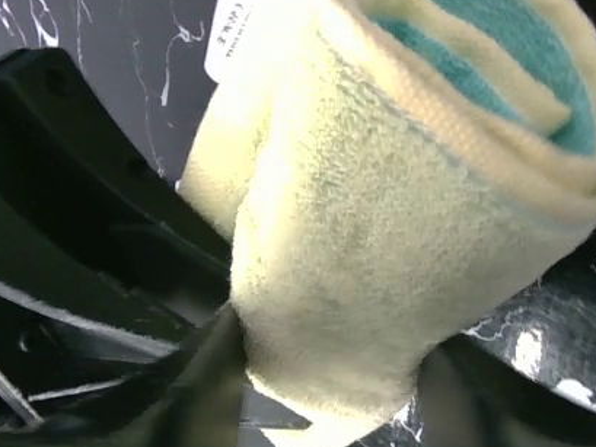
- Which is farther from the spot the photo was taken from, the white label seen at (232, 25) or the roll seen at (418, 208)?
= white label
- Tell me which of the point at (421, 278) and the point at (143, 357) sits nearer to the lens.
= point at (421, 278)
- From where this photo was taken, how far away is the point at (3, 92), in metres? A rough figure will do.
= 0.15
- Of the point at (526, 412) and the point at (18, 414), which is a longer way from the camera?
= point at (18, 414)
